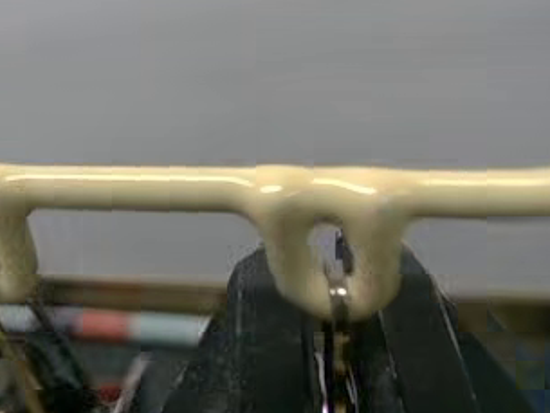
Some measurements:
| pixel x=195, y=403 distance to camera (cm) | 6.7 |
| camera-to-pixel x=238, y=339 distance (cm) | 7.2 |
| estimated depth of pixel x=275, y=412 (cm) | 6.5 |
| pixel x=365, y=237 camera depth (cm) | 7.2 |
